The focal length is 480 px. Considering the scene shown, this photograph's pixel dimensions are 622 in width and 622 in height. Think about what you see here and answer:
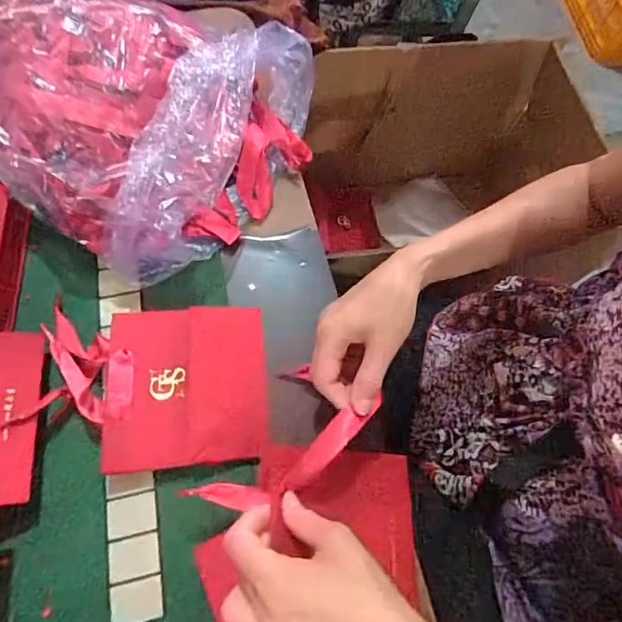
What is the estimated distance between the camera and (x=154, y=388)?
1.461 ft

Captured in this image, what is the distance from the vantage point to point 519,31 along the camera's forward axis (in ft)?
4.202

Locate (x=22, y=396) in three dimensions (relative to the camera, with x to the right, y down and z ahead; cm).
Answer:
(-24.6, 7.0, 42.7)

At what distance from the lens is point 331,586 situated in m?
0.314

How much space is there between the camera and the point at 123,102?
427mm

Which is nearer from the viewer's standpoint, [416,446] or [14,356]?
[14,356]

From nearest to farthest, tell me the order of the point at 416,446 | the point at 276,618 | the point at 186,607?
1. the point at 276,618
2. the point at 186,607
3. the point at 416,446

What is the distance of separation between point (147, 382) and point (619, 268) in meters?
0.407

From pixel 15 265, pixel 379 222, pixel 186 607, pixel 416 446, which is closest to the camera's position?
pixel 186 607

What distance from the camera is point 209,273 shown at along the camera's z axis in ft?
1.640

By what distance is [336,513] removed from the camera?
42.8 cm

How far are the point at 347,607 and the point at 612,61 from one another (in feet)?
4.722

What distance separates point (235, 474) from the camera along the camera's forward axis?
44.1cm

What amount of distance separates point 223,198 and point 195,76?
12.6cm

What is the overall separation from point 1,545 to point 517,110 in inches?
39.09

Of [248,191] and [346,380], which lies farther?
[248,191]

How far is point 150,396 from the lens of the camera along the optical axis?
17.41 inches

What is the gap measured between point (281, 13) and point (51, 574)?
0.691 metres

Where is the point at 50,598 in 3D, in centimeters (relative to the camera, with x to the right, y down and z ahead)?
(-20.3, 22.1, 41.0)

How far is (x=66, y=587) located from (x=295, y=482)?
20.3 cm

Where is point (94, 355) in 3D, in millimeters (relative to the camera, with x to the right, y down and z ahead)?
(-199, 39, 456)

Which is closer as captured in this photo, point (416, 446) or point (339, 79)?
point (416, 446)

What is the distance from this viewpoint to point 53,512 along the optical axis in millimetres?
426
